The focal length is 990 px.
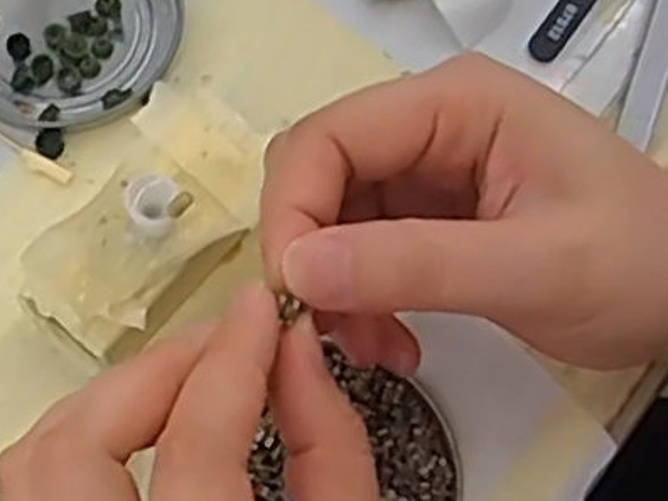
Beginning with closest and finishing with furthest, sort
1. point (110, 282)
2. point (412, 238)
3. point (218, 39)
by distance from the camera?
point (412, 238) < point (110, 282) < point (218, 39)

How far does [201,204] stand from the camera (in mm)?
271

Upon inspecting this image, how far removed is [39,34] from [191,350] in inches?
6.21

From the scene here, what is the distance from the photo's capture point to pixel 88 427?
7.29 inches

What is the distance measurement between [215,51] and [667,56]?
14.6 cm

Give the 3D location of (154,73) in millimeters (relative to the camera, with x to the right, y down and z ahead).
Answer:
(-59, -57, 318)

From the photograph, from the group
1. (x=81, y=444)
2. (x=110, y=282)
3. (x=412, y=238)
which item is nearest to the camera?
(x=81, y=444)

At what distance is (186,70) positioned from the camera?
321 millimetres

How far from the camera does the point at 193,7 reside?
0.328 metres

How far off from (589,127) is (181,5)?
14.8 cm

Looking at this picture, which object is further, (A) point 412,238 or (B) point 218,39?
(B) point 218,39

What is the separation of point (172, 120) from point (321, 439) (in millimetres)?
116

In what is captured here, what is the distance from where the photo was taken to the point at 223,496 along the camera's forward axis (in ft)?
0.593

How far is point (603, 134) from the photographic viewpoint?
0.242 m

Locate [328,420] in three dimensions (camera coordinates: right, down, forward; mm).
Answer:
(-2, 36, 207)

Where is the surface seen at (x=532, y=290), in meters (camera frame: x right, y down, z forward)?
(0.041, 0.009, 0.213)

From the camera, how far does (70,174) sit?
11.95 inches

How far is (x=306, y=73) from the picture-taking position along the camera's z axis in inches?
12.79

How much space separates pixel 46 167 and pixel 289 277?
0.126 meters

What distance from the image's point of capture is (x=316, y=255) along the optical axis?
8.33 inches

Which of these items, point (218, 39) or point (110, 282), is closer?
point (110, 282)

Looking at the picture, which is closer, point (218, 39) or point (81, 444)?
point (81, 444)

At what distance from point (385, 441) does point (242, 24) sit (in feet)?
0.474
